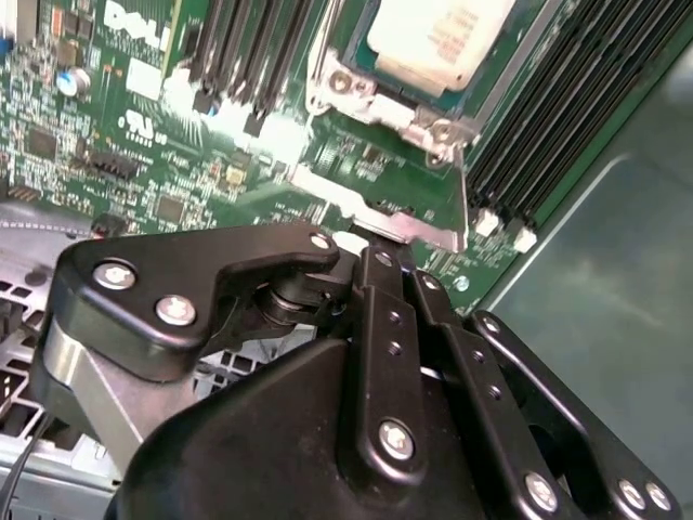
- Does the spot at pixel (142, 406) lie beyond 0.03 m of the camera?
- yes
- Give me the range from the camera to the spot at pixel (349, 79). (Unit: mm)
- ~164 mm
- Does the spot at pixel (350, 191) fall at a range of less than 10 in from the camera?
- yes
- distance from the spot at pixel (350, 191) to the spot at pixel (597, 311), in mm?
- ~111 mm
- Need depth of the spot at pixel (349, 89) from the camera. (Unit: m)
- ~0.167 m
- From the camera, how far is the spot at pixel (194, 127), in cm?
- ~18.0 cm
